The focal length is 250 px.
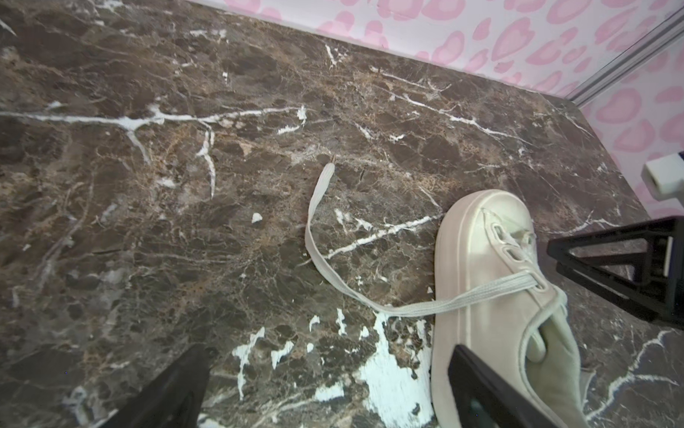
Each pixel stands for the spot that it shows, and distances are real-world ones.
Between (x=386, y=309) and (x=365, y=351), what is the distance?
0.04 m

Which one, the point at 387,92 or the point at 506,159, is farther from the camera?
the point at 506,159

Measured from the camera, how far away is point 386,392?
21.6 cm

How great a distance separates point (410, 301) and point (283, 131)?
0.720ft

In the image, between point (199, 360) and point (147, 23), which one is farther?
point (147, 23)

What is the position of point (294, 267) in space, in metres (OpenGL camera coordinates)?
(-0.045, -0.045, -0.228)

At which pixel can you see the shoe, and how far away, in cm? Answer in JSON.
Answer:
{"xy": [489, 282], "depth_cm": 22.1}

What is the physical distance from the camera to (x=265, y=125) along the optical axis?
0.919 feet

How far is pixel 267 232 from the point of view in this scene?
232 mm

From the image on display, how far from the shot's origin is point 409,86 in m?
0.41

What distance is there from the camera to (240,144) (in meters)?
0.26

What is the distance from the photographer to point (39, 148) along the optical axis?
0.19 metres

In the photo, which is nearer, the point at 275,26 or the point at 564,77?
the point at 275,26

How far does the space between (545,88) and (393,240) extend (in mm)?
632

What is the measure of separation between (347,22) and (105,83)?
35.2 cm

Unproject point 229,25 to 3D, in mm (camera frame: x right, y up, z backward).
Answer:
(-150, 234, -326)

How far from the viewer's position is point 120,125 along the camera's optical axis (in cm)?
22.0

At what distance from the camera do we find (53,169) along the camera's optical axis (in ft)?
0.61
